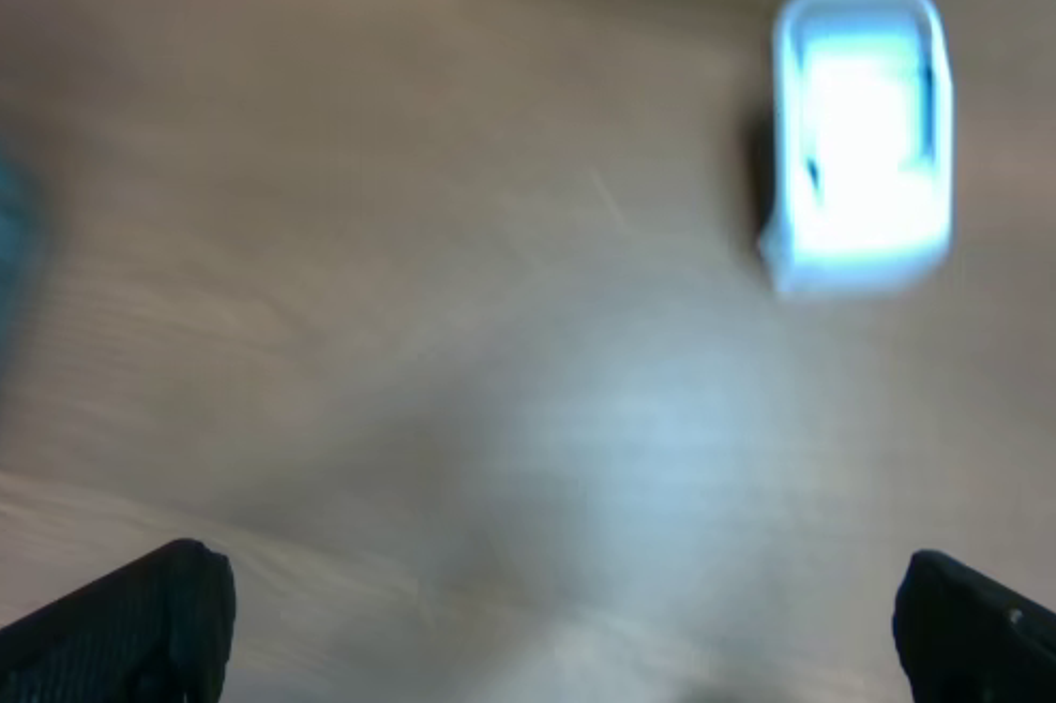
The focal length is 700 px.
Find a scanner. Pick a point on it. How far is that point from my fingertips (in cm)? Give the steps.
Where the fingertips would meet: pixel (550, 582), depth ~ 9.5 cm
Scanner: pixel (860, 140), depth ~ 35.5 cm
Ahead = object depth - fingertip depth = 35.5 - 9.5 = 26.0 cm
Right of the fingertips ~ 15.6 cm
Down from the fingertips ~ -13.4 cm
Straight-line distance = sqrt(ahead**2 + right**2 + down**2) = sqrt(26.0**2 + 15.6**2 + (-13.4)**2) = 33.1 cm
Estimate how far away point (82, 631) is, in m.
0.069
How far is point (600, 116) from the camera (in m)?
0.431
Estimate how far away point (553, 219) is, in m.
0.417
